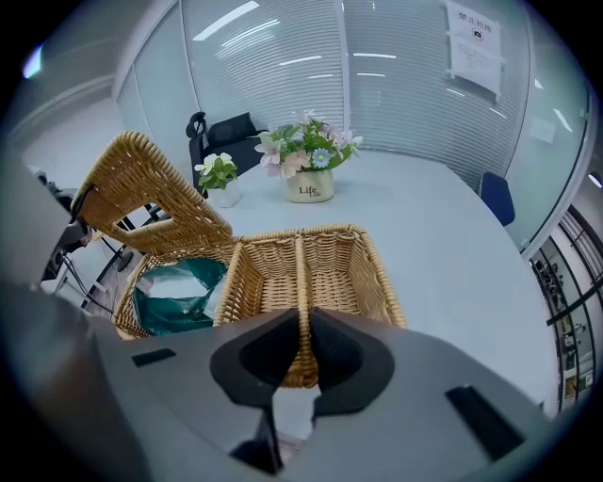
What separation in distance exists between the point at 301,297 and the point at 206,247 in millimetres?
124

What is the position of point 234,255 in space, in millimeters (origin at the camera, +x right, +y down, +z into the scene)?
(-70, 16, 133)

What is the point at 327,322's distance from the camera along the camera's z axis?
0.083m

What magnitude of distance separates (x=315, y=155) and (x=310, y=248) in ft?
0.585

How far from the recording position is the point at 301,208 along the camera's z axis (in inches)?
13.02

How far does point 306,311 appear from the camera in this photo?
0.347 ft

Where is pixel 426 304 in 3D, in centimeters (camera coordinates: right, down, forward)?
(16.1, 8.7, 14.5)

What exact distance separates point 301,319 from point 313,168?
281 mm

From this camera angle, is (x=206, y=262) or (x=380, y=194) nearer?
(x=206, y=262)

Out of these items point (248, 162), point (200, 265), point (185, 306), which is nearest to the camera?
point (185, 306)

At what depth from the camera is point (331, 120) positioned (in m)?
0.648

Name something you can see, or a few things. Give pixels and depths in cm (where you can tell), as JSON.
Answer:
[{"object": "box", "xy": [343, 274], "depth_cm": 18.7}, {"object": "green bag", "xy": [174, 292], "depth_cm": 12.4}, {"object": "raised lid", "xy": [142, 187]}]

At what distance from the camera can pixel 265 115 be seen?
0.712m

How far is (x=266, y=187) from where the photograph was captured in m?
0.443

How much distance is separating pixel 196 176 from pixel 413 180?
1341 millimetres

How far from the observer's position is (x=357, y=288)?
0.154 metres

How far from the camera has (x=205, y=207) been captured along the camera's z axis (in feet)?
0.364

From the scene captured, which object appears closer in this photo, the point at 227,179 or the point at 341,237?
the point at 341,237
